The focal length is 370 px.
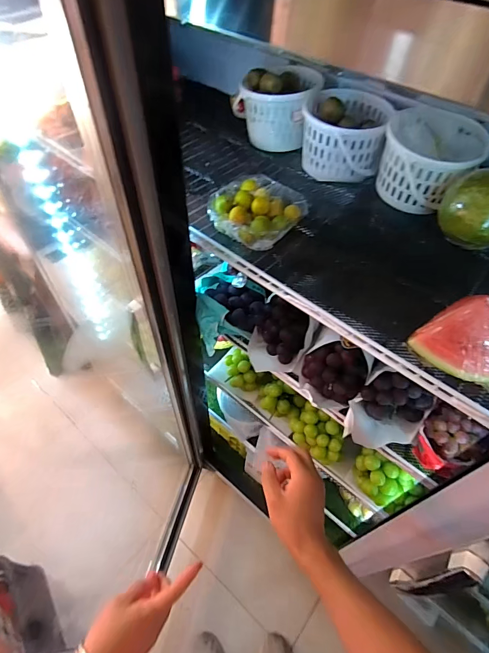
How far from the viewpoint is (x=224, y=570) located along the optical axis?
137.3 cm

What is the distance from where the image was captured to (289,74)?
2.788ft

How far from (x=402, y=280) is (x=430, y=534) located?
1.355ft

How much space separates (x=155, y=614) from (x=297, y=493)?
205mm

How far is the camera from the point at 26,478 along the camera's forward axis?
158.9cm

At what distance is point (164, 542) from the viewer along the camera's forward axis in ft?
4.146

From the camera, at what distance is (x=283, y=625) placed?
1263 millimetres

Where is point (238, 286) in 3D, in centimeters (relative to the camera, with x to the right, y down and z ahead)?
(-1.2, -8.1, 73.7)

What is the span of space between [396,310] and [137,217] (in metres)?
0.406

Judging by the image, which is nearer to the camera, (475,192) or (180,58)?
(475,192)

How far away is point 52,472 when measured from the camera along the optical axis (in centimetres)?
160.4

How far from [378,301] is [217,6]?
470 mm

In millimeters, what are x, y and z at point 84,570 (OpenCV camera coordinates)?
(-637, 969, 1454)

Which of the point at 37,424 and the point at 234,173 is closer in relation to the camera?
the point at 234,173

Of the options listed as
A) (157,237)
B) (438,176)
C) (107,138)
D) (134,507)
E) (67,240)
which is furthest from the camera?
(134,507)

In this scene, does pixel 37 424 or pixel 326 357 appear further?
pixel 37 424

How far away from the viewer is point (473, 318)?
0.441 m

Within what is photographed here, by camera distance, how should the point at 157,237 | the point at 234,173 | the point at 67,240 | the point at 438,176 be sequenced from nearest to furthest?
the point at 157,237
the point at 438,176
the point at 234,173
the point at 67,240

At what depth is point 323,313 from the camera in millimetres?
532

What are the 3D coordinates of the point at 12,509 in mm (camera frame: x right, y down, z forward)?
(-983, 773, 1548)

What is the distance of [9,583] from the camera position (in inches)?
45.42

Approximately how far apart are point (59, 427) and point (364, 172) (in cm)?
160.7

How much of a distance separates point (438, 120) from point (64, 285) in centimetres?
117.8
